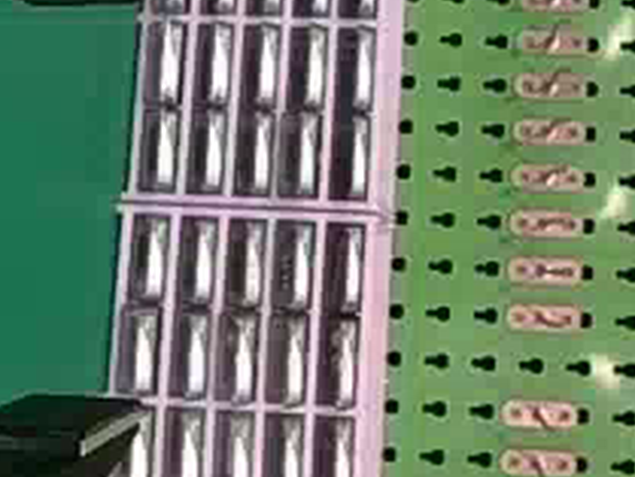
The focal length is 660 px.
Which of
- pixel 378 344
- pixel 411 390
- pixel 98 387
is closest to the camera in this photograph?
pixel 98 387

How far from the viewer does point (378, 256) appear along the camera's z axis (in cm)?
63.7

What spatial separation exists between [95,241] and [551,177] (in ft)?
1.442

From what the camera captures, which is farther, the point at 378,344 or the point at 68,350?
the point at 378,344

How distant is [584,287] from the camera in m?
0.655

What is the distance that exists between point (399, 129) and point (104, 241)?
318 mm

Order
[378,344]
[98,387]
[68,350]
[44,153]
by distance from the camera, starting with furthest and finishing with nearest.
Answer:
[378,344] > [98,387] > [68,350] > [44,153]

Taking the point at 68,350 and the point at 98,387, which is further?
the point at 98,387

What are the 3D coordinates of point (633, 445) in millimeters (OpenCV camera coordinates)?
(324, 215, 639)

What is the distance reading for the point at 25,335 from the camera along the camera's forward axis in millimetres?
497

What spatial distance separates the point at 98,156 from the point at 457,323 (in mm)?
376

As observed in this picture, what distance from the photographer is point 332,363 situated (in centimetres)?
55.4

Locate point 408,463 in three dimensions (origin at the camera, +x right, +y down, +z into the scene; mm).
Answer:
(97, 234, 689)

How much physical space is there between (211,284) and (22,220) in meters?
0.152

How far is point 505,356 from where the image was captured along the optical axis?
0.671 metres

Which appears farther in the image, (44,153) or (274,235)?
(274,235)

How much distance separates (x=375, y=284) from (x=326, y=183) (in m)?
0.124

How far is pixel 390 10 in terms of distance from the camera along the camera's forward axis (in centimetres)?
60.3

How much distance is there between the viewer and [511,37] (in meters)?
0.683

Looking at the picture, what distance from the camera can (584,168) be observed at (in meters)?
0.661

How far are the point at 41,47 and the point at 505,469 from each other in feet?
1.849

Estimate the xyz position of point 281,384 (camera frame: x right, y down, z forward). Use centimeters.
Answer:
(-2.7, 11.9, 56.2)

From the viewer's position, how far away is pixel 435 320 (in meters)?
0.688
